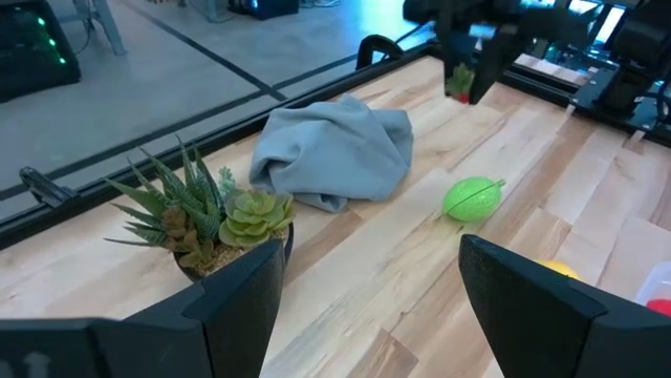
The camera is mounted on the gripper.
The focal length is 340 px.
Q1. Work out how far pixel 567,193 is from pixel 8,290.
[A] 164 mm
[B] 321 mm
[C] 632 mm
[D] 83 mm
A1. [C]

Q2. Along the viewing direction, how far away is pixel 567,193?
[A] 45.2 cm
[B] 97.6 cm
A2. [A]

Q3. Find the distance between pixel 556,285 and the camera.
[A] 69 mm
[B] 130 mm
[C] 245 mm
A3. [A]

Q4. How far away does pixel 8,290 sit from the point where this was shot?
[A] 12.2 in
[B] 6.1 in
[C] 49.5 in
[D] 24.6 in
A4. [A]

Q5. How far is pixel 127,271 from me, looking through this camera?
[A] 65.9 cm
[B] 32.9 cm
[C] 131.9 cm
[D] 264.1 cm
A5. [B]

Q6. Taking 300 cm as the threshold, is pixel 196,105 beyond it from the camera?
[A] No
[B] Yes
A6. [A]

